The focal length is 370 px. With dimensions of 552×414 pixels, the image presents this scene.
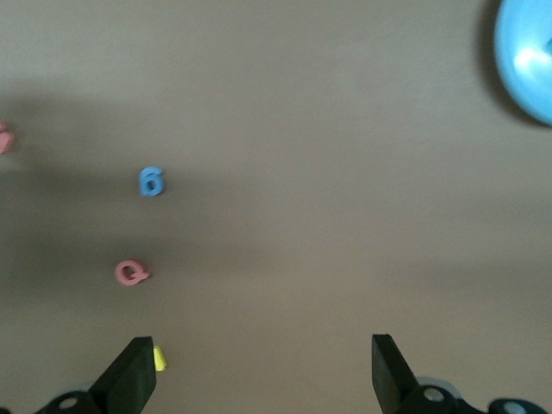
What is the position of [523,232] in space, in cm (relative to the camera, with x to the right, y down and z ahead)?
(29.4, 3.1, 42.6)

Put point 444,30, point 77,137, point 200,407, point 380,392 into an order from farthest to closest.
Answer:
point 200,407, point 77,137, point 444,30, point 380,392

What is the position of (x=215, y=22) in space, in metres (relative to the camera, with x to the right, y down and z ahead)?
(-0.064, -0.196, 0.393)

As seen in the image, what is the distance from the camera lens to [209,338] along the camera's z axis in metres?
0.472

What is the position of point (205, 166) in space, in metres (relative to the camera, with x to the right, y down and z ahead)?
(-0.081, -0.046, 0.426)

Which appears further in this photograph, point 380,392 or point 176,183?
point 176,183

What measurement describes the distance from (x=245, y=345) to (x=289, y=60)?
13.66 inches

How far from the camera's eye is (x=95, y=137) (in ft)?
1.393

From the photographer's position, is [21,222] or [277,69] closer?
[277,69]

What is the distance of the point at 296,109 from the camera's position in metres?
0.408

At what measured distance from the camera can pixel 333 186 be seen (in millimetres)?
425

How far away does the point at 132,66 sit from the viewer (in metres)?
0.406

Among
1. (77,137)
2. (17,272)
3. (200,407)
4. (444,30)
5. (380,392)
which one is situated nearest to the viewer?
(380,392)

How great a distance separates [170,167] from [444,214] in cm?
32.2

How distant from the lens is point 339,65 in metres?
0.396

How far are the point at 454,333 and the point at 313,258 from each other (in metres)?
0.206

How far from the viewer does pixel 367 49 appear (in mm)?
391

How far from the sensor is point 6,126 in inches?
16.77

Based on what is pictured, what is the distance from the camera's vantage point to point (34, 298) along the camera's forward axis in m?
0.471

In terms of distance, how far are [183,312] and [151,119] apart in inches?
9.27

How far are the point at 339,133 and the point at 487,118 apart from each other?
165 mm

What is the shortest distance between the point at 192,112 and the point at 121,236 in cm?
17.3
